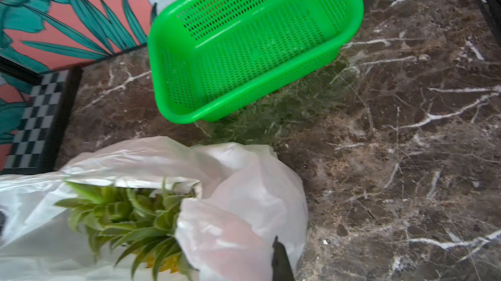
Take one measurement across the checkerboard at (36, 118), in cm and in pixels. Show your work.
Actual span ≈ 25.4 cm
Endpoints: (20, 168), (53, 72)
Apparent span = √((53 − 20)² + (168 − 72)²) = 102 px
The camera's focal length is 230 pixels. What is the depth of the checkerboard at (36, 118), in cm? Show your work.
Distance from the camera = focal length × actual span ÷ apparent span = 230 × 25.4 ÷ 102 = 57.3 cm
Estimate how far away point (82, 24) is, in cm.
57.7
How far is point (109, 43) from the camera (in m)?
0.64
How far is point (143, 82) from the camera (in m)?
0.57
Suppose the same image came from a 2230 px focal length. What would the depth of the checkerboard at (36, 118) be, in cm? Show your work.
Distance from the camera = focal length × actual span ÷ apparent span = 2230 × 25.4 ÷ 102 = 555.3 cm
